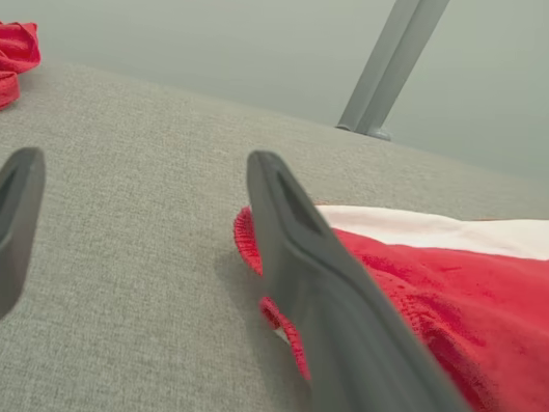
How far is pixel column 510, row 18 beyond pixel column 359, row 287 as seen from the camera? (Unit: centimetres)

It's 68.9 cm deeper.

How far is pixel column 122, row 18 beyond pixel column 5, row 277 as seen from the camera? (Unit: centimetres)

It's 60.7 cm deeper.

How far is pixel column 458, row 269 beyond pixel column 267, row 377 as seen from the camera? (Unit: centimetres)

It's 7.3 cm deeper.

